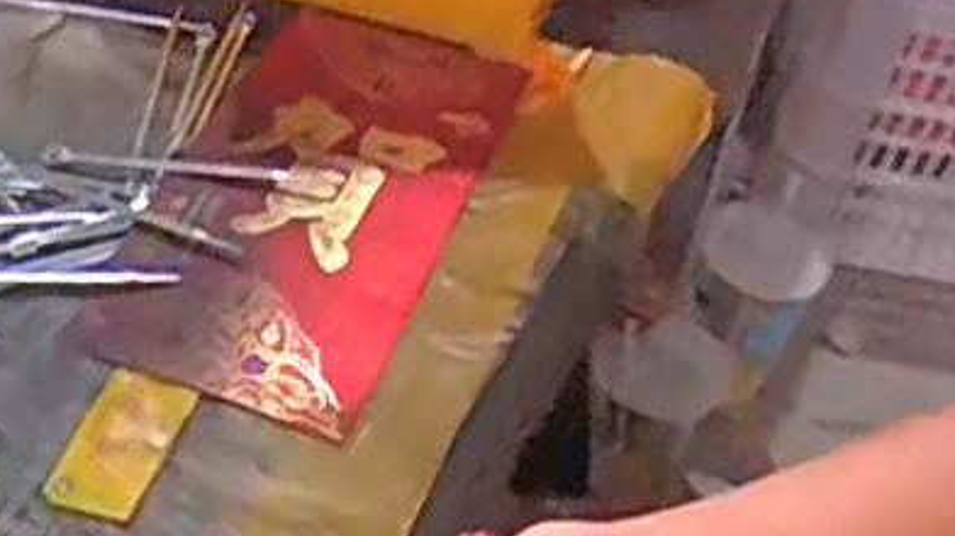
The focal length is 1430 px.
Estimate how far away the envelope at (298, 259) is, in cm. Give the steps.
Edge pixels: (395, 31), (208, 394)
True size ~ 12.6 cm
Size in the image = sqrt((395 - 208)**2 + (394 - 31)**2) = 408 px
Distance = focal length * true size / size in the image = 1430 * 12.6 / 408 = 44.2 cm
